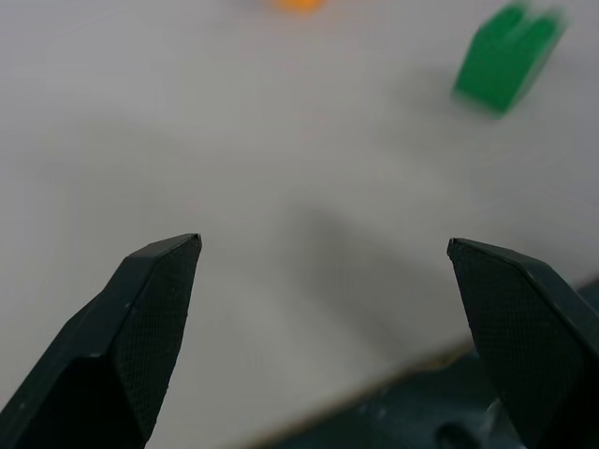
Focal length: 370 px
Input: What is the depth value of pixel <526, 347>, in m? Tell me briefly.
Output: The camera is separated from pixel <526, 347> by 0.068 m.
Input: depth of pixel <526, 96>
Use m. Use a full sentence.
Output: Seen from the camera, pixel <526, 96> lies at a depth of 0.201 m.
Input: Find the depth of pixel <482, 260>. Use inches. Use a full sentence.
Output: The estimated depth of pixel <482, 260> from the camera is 3.4 in.
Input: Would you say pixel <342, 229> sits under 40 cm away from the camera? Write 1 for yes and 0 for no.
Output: 1
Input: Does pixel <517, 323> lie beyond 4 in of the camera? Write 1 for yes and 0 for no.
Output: 0
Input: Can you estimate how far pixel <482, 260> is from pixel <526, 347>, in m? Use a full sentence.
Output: The segment joining pixel <526, 347> and pixel <482, 260> has a length of 0.023 m.
